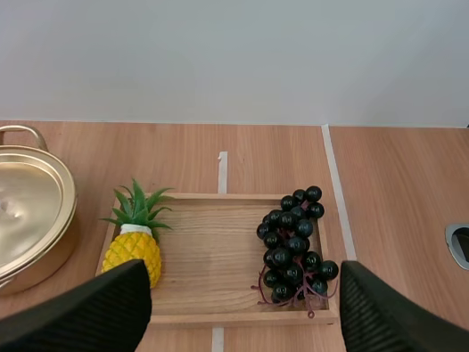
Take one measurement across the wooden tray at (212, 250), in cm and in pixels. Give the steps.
True size ≈ 15.7 cm
Opposite edges: (244, 324), (246, 195)
Apparent size = √((246 - 244)² + (324 - 195)²) = 129 px
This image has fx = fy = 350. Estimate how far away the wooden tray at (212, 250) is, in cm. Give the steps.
Distance = focal length × true size / apparent size = 350 × 15.7 / 129 = 42.6 cm
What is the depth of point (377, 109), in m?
0.55
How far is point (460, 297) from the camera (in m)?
0.42
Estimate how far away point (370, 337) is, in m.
0.09
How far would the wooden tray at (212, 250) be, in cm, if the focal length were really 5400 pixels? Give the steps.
Distance = focal length × true size / apparent size = 5400 × 15.7 / 129 = 657.2 cm
